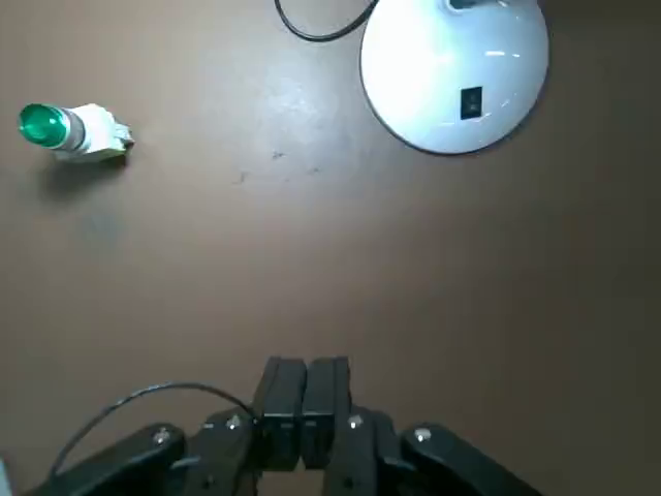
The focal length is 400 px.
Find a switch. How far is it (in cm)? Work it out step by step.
Pixel: (470, 102)
Edge pixels: (471, 88), (471, 118)
Span in the image = 118 − 88 = 30 px
Real span ≈ 2.2 cm
Distance = focal length × real span ÷ span in the image = 400 × 2.2 ÷ 30 = 29.3 cm
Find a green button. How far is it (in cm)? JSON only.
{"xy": [44, 125], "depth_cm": 23.6}
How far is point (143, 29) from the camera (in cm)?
30.1
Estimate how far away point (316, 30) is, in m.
0.301
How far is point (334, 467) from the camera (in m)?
0.081
